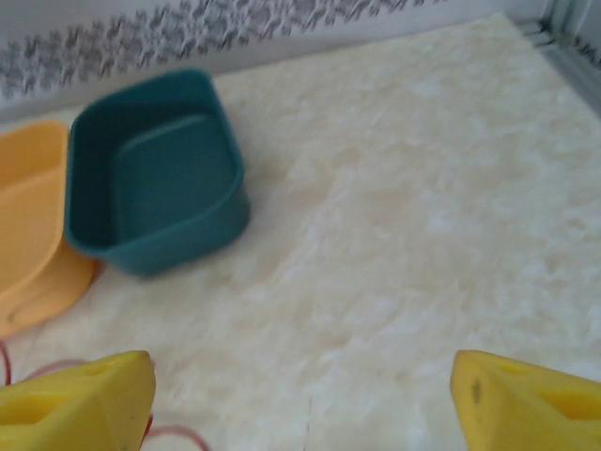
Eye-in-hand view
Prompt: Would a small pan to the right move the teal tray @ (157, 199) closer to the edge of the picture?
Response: yes

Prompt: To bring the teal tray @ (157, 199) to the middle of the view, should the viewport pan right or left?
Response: left

